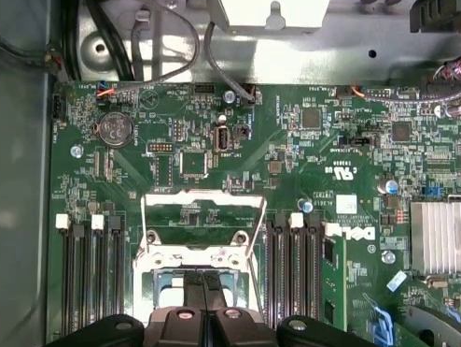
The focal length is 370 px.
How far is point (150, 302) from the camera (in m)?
0.22
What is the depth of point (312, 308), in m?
0.22
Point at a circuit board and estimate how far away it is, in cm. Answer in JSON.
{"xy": [176, 163], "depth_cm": 23.0}
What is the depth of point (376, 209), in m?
0.23
